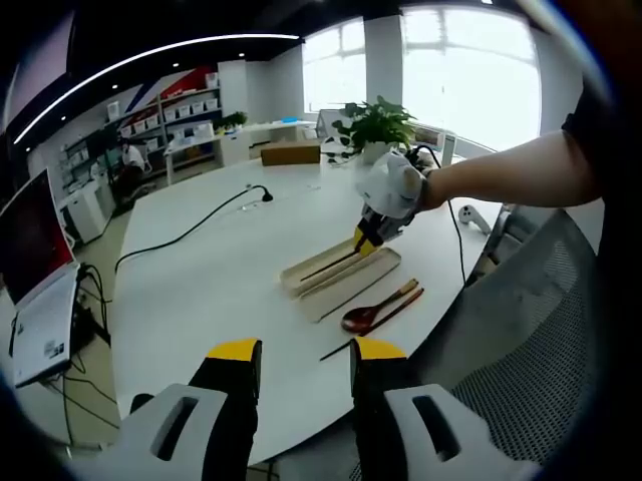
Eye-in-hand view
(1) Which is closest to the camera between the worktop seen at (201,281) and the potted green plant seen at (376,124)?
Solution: The worktop
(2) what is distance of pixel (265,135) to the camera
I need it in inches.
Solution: 160.7 in
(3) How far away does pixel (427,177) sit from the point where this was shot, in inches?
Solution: 10.2 in
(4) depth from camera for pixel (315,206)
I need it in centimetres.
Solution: 64.9 cm
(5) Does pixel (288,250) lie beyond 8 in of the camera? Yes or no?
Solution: Yes
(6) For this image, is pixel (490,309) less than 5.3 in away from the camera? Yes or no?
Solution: No
